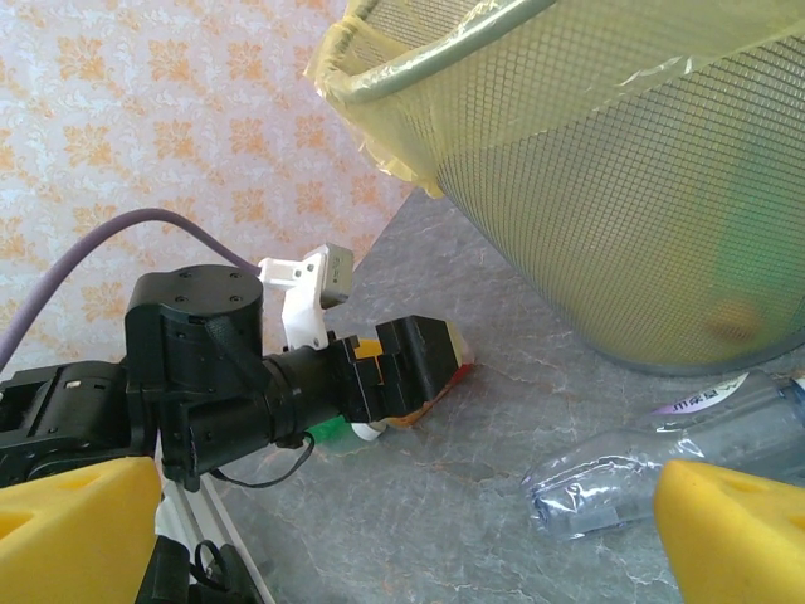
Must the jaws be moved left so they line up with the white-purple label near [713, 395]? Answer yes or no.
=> no
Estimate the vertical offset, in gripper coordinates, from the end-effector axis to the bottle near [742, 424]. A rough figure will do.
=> In gripper coordinates, the vertical correction needed to align with the bottle near [742, 424] is 97 mm down.
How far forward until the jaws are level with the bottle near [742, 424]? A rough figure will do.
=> Roughly 130 mm ahead of the tips.
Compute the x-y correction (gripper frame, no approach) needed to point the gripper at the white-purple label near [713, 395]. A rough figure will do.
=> Shift 169 mm to the right and 94 mm down.
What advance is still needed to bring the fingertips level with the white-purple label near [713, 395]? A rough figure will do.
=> Estimated 150 mm.
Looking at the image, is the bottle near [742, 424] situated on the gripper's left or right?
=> I'd say right.
